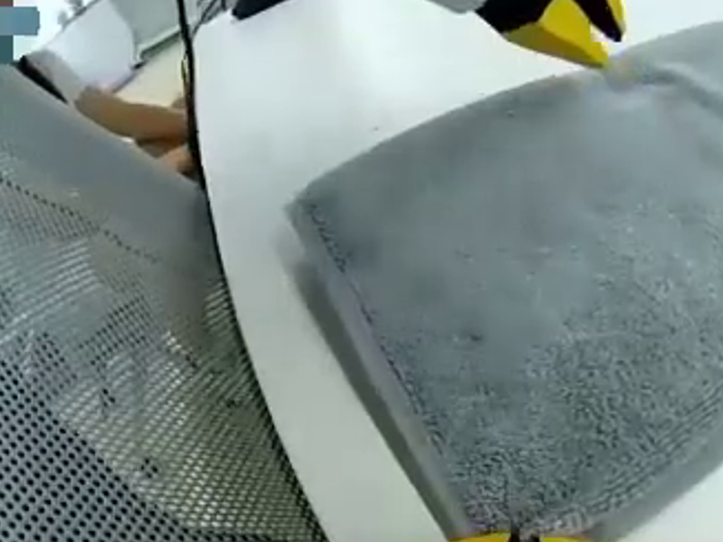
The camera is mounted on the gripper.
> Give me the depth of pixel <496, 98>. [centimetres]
It's roughly 20.6 centimetres from the lens.
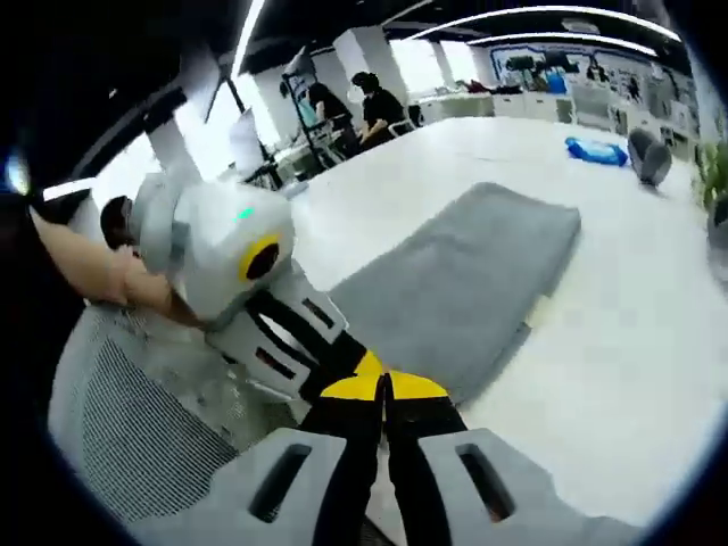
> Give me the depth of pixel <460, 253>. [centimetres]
It's roughly 25.9 centimetres from the lens.
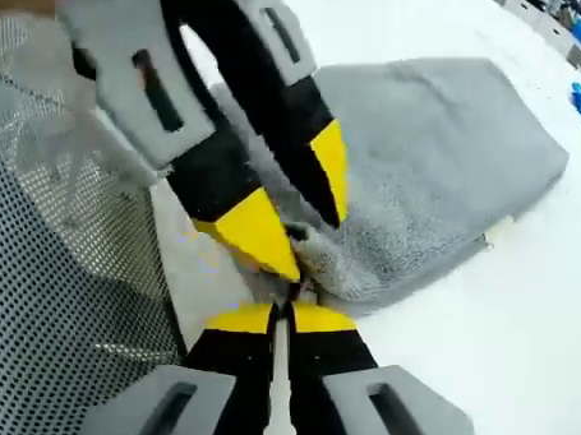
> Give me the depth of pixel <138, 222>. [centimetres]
It's roughly 15.6 centimetres from the lens.
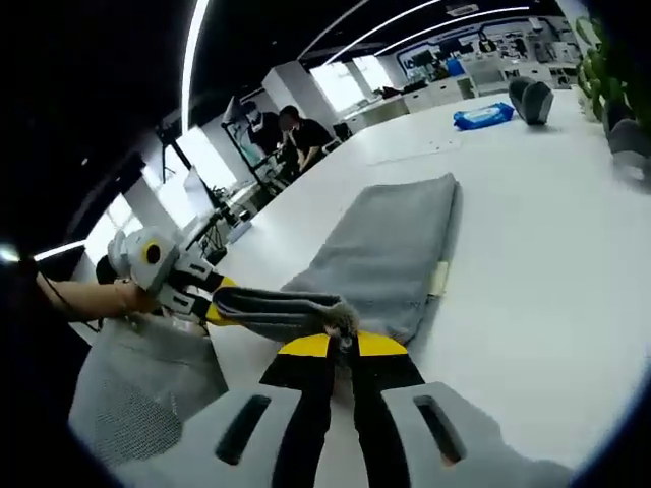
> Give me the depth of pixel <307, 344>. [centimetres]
It's roughly 8.9 centimetres from the lens.
